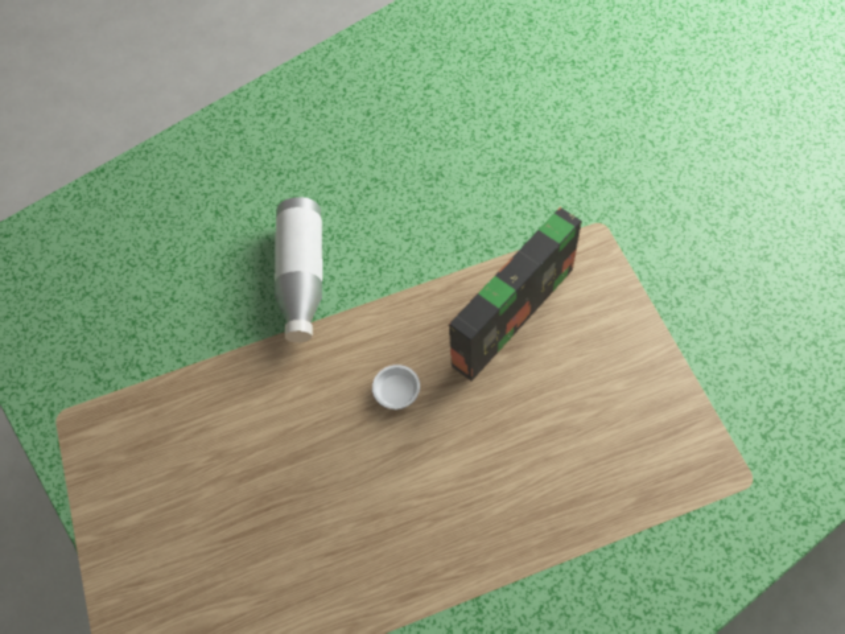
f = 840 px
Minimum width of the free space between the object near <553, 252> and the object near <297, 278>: 157 mm
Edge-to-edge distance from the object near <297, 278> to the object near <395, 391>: 86 mm
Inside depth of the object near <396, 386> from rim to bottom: 10 mm
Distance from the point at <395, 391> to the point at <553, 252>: 229 mm
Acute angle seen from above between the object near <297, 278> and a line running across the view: 86°
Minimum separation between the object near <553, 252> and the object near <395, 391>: 41 mm
